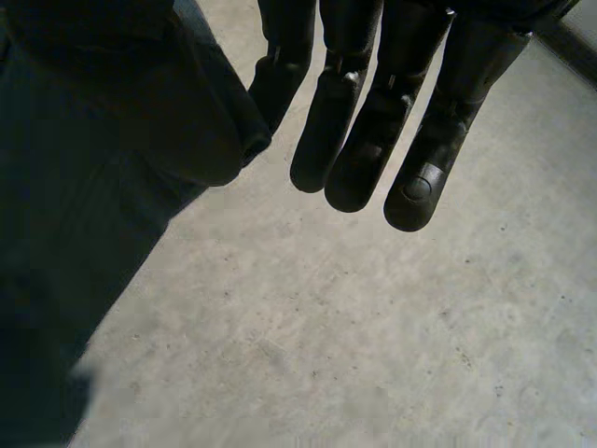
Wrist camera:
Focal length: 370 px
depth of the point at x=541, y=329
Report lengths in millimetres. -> 668 mm from the camera.
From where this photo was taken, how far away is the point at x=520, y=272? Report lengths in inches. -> Close to 28 in.
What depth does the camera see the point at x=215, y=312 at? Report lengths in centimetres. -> It's 56 cm away.
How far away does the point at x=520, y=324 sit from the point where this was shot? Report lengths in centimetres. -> Estimated at 66 cm.
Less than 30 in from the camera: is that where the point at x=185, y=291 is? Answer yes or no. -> yes
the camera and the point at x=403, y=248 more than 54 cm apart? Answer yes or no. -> yes
